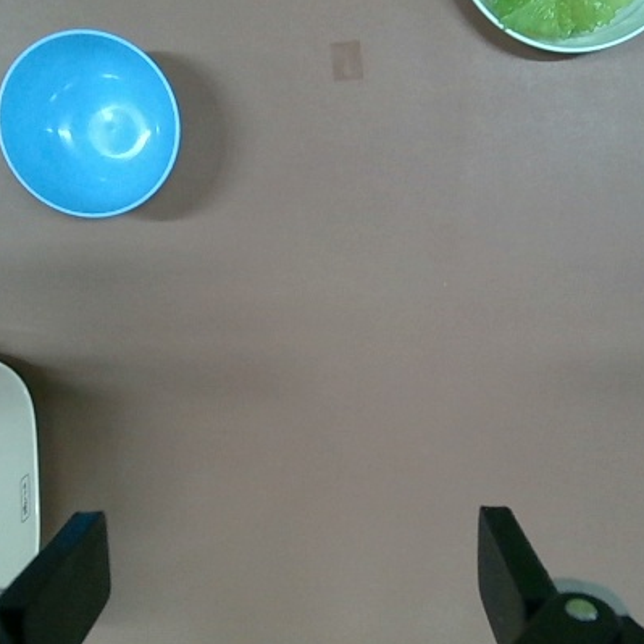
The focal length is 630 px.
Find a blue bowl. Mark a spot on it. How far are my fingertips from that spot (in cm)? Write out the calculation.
Where the fingertips would meet: at (296, 521), depth ≈ 16.4 cm
Blue bowl: at (89, 117), depth ≈ 49.5 cm
Ahead = object depth - fingertip depth = 49.5 - 16.4 = 33.1 cm
Right of the fingertips ≈ -18.6 cm
Down from the fingertips ≈ -19.6 cm
Straight-line distance = sqrt(ahead^2 + right^2 + down^2) = sqrt(33.1^2 + (-18.6)^2 + (-19.6)^2) = 42.7 cm
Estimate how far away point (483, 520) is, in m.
0.14
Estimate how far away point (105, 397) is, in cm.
55.1
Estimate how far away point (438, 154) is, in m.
0.51
